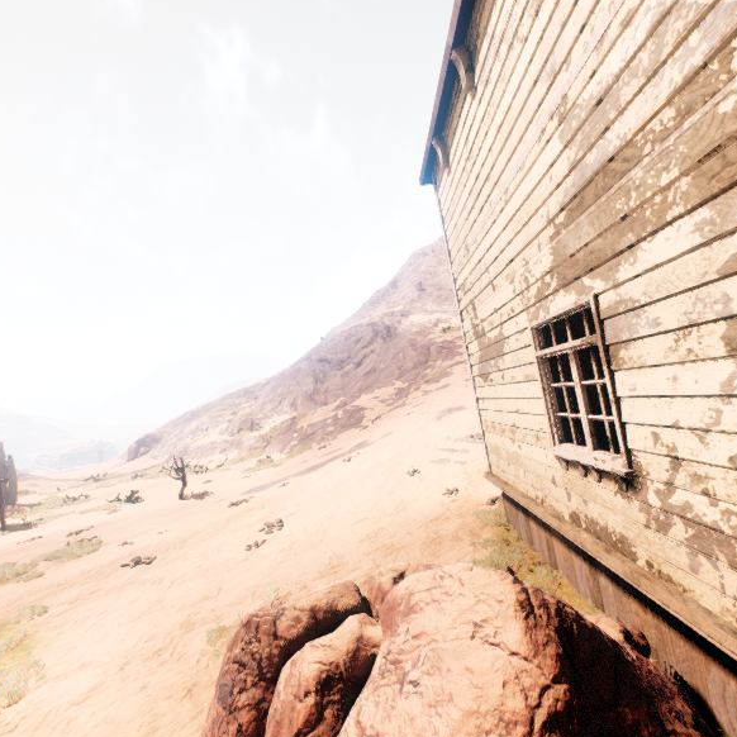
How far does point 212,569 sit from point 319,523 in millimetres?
2691

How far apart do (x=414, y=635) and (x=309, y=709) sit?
27.3 inches

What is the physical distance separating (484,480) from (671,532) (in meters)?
8.62

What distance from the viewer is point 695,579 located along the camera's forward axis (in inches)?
108

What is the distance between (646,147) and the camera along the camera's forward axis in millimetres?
2586

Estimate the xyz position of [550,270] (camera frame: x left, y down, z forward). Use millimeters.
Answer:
(-1824, -979, 4079)

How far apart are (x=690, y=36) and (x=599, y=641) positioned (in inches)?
127

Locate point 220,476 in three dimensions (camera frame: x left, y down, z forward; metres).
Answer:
(8.22, 6.07, 22.51)

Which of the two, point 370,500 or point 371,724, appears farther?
point 370,500

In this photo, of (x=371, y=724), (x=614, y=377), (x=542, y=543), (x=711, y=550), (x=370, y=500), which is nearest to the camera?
(x=371, y=724)

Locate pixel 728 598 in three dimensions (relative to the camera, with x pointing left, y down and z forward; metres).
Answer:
(-2.25, 1.44, 2.48)

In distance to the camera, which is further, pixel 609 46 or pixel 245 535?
pixel 245 535

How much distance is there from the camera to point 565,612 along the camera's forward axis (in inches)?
81.0

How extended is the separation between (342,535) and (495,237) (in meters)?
6.89

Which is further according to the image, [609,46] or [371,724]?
[609,46]

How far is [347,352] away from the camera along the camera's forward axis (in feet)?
120

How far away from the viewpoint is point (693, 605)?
273 centimetres

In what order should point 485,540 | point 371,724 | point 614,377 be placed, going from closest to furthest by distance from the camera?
point 371,724 < point 614,377 < point 485,540

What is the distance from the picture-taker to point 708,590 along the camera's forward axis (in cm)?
266

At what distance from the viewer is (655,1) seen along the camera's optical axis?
2.34 m

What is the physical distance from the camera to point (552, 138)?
366 cm

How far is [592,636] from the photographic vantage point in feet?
6.82

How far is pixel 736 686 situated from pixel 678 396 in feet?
6.66
